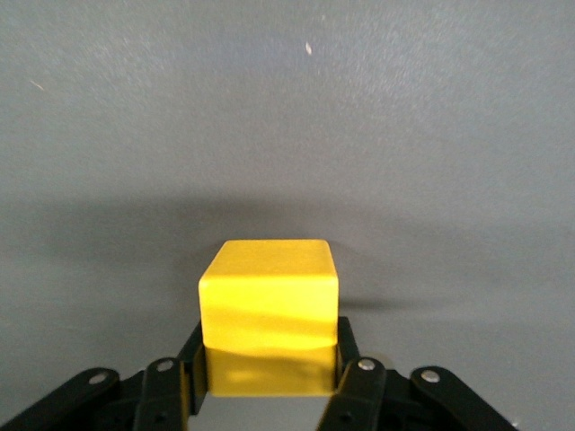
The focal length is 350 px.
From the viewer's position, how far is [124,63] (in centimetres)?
16.1

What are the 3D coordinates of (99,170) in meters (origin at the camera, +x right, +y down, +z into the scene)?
(-0.094, -0.023, 0.170)

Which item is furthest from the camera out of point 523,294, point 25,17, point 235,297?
point 523,294

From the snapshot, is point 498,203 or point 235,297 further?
point 498,203

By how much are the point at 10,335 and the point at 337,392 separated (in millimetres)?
187

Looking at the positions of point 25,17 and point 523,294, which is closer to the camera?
point 25,17

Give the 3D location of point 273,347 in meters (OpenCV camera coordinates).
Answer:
(-0.006, 0.048, 0.126)

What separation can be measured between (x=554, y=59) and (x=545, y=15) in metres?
0.020

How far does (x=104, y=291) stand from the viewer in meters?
0.182

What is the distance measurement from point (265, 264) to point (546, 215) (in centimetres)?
15.1

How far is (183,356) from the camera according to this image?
12.6cm

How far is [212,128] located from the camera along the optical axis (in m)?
0.167

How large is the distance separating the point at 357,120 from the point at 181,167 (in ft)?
0.292

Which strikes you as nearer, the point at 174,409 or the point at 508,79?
the point at 174,409

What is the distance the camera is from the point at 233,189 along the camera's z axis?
173 millimetres

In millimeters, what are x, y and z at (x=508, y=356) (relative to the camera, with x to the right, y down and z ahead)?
(124, 79, 195)

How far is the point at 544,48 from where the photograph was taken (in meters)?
0.164

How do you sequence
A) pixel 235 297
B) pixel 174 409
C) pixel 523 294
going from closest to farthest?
pixel 174 409, pixel 235 297, pixel 523 294

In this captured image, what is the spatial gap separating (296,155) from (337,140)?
2.1 centimetres

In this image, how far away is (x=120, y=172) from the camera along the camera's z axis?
0.559 ft

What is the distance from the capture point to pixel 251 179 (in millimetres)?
172

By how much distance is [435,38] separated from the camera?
162 mm

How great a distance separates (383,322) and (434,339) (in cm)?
3.1
